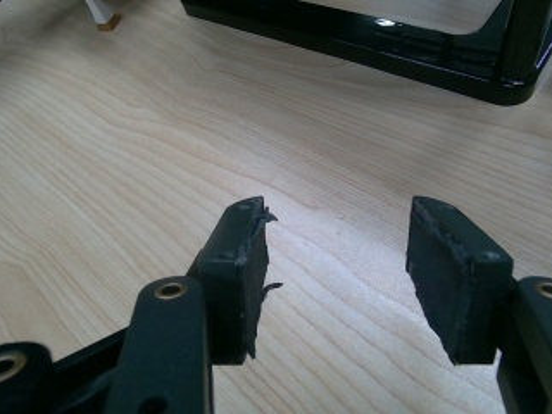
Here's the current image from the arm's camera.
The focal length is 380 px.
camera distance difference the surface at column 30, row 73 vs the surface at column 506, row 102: 15.9 cm
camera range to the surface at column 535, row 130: 16.9 cm
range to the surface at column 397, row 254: 16.0 cm
